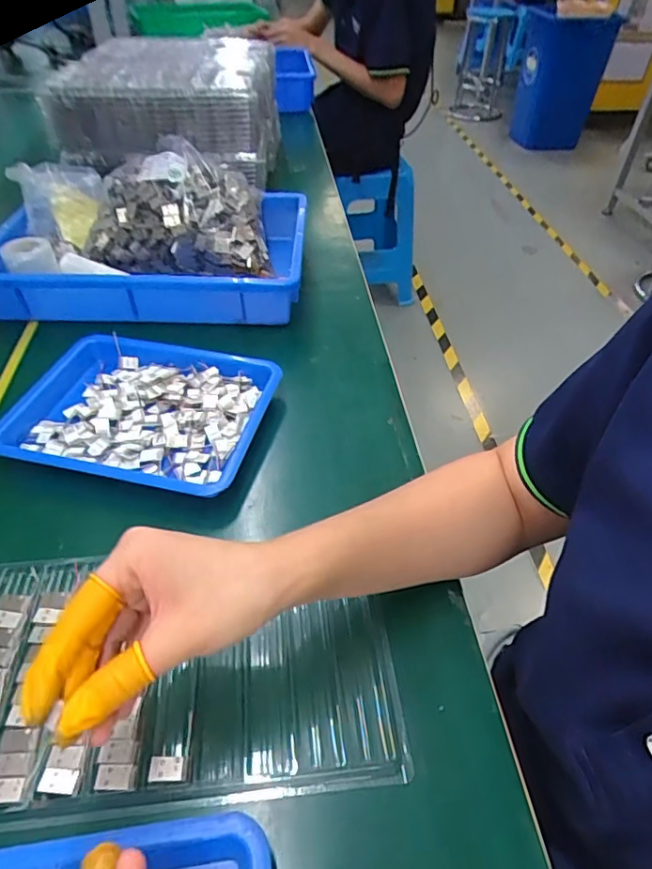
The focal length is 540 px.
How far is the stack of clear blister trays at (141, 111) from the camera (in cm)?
87.5
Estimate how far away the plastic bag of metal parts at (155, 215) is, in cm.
67.9
